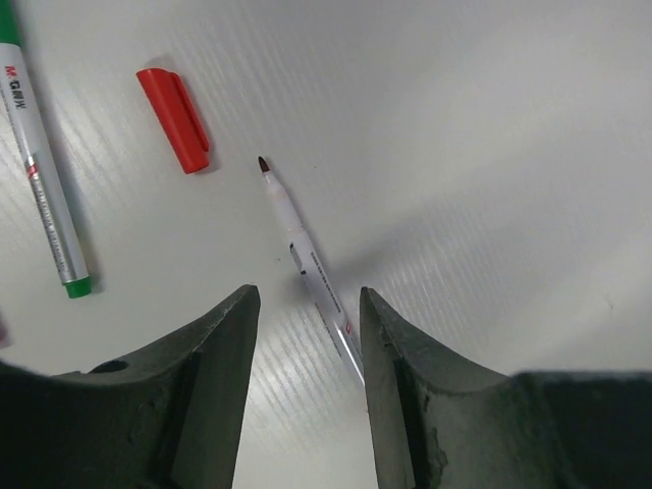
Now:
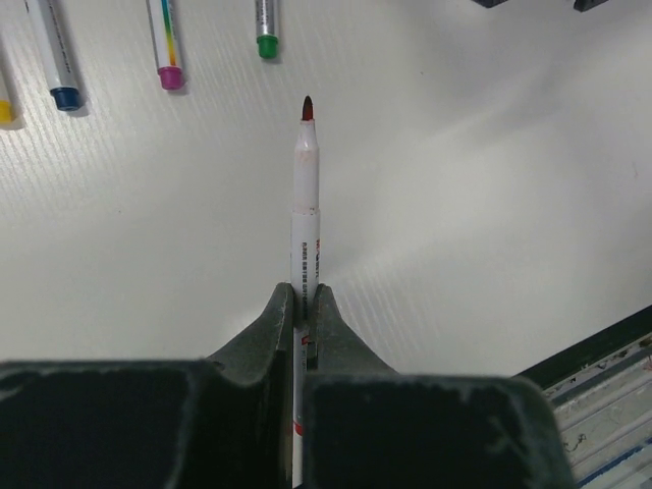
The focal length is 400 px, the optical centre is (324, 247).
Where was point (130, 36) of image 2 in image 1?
out of view
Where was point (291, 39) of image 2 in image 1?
[108, 264]
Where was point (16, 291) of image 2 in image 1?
out of view
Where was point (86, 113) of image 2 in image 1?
out of view
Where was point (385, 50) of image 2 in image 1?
[225, 247]
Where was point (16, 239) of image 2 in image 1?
out of view
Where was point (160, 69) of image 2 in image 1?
out of view
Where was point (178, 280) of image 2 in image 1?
out of view
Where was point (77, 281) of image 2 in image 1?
out of view
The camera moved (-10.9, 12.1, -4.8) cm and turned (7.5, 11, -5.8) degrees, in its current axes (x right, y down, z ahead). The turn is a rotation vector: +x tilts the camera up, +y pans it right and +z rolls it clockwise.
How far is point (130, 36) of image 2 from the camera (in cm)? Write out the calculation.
Same point in image 1: out of view, so can't triangulate
Depth by eye: about 17.7 cm
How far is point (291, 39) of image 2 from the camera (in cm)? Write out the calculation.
Same point in image 1: (108, 264)
Lens distortion: small
Without the rotation = (108, 264) rotated by (-7.5, -11, 5.8) degrees = (-11, 293)
Parallax in x = -11 - 291 = -302 px
Pixels from centre = -11 - 324 = -335 px
Depth = (focal length * move right - pixels from centre * move ahead) / parallax = (400 * (-10.9) - (-335) * (-4.8)) / (-302) = (-4360 - 1608) / (-302) = -5968 / (-302) = 19.8 cm
